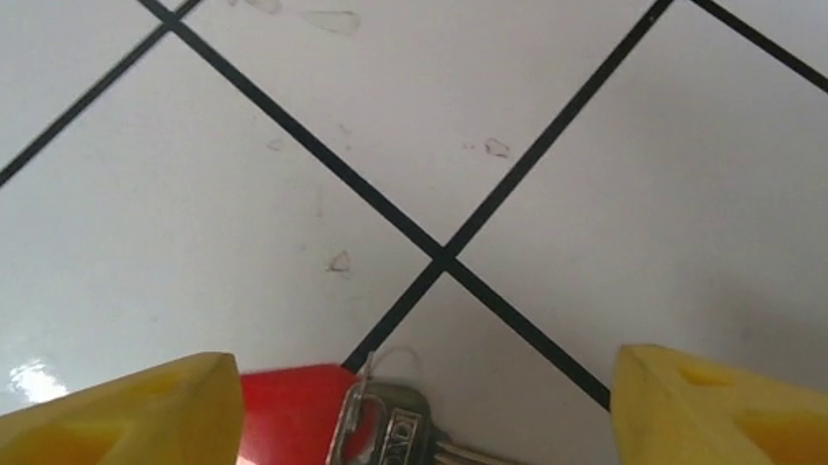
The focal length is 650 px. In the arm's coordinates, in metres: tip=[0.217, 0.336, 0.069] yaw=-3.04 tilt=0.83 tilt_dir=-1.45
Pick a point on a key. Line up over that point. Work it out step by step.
Key: at (413, 454)
Going straight down, the gripper lands at: (430, 387)
Gap right in the image ≈ -0.004 m
Gap up in the image ≈ -0.014 m
Image right, in the arm's axes = (cos(yaw), sin(yaw)) = (cos(-3.04), sin(-3.04)) = (-0.995, -0.101)
Image up, in the arm's axes = (-sin(yaw), cos(yaw)) = (0.101, -0.995)
Move = gap right × image right + gap up × image up = -0.004 × (-0.995, -0.101) + (-0.014) × (0.101, -0.995) = (0.003, 0.014) m
Target = tip + move = (0.217, 0.336) + (0.003, 0.014) = (0.220, 0.350) m
Distance to move = √(0.003² + 0.014²) = 0.014 m
Lined up before moving (within 0.02 m)? 0.014 < 0.02, so yes
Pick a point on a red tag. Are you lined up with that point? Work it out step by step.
Red tag: at (291, 405)
Going straight down, the gripper lands at: (430, 387)
Gap right in the image ≈ -0.031 m
Gap up in the image ≈ -0.003 m
Image right, in the arm's axes = (cos(yaw), sin(yaw)) = (cos(-3.04), sin(-3.04)) = (-0.995, -0.101)
Image up, in the arm's axes = (-sin(yaw), cos(yaw)) = (0.101, -0.995)
Move = gap right × image right + gap up × image up = -0.031 × (-0.995, -0.101) + (-0.003) × (0.101, -0.995) = (0.031, 0.006) m
Target = tip + move = (0.217, 0.336) + (0.031, 0.006) = (0.248, 0.342) m
Distance to move = √(0.031² + 0.006²) = 0.032 m
Lined up (within 0.02 m)? 0.032 ≥ 0.02, so no
